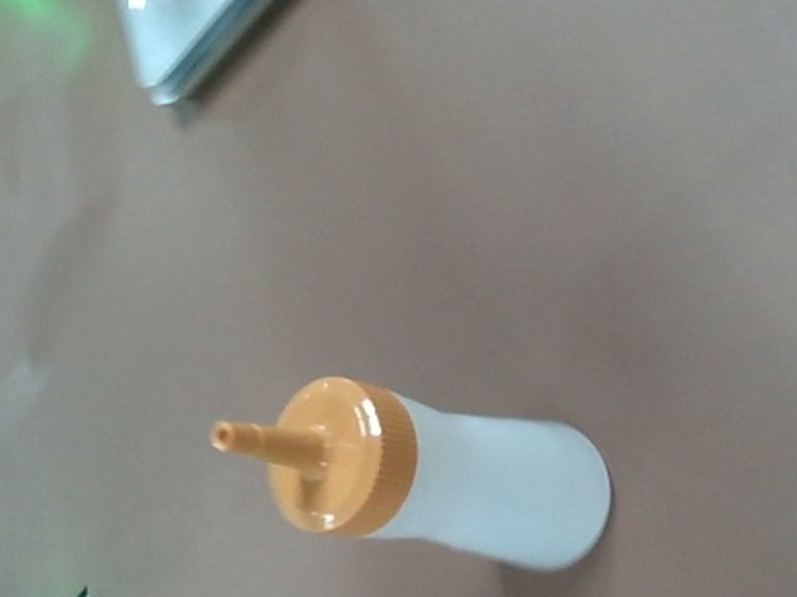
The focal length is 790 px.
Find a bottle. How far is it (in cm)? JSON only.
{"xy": [372, 463], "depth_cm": 25.0}
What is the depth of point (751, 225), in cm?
35.5
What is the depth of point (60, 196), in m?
0.753
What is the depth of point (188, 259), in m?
0.607
